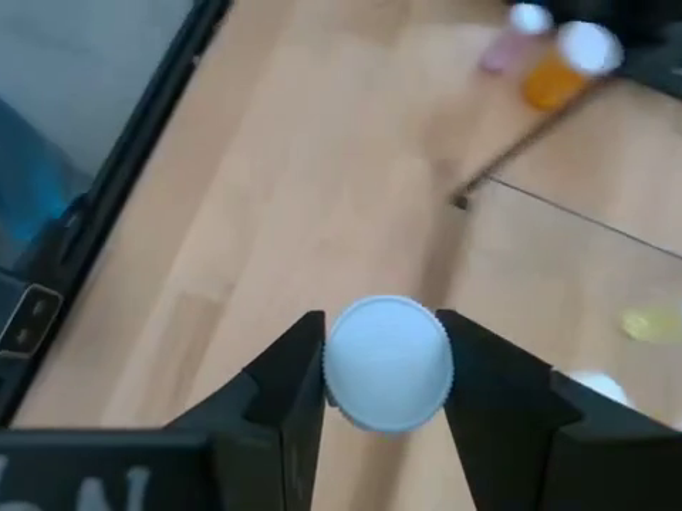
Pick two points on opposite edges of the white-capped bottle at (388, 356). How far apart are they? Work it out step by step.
Actual size: about 2.6 cm
Edges: (388, 295), (388, 432)
Size in the image = 432 - 295 = 137 px
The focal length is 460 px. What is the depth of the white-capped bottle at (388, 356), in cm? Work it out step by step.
Depth = focal length * actual size / size in the image = 460 * 2.6 / 137 = 8.7 cm
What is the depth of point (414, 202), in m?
0.38
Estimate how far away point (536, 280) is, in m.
0.33
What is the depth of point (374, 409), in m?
0.09
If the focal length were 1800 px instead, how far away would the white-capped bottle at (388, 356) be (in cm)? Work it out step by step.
Depth = focal length * actual size / size in the image = 1800 * 2.6 / 137 = 34.2 cm
